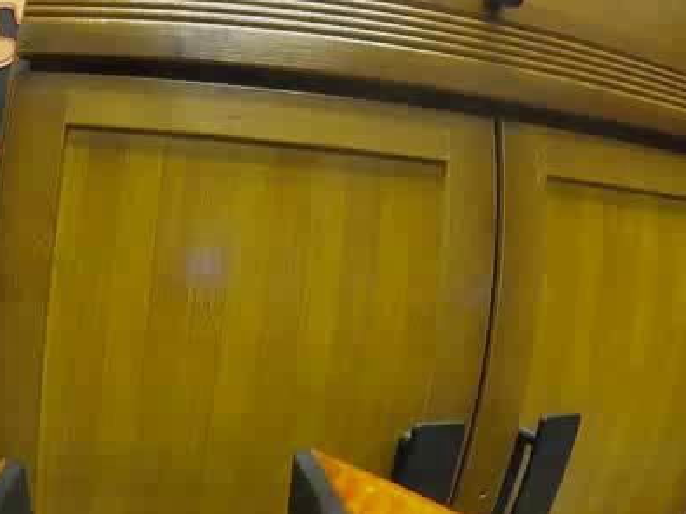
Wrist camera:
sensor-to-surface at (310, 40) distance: 29.3 cm
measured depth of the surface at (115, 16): 26.1 cm
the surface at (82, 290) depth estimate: 25.9 cm
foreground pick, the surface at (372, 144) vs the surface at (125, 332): the surface at (125, 332)
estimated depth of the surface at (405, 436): 29.6 cm
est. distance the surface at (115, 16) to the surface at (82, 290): 17.4 cm
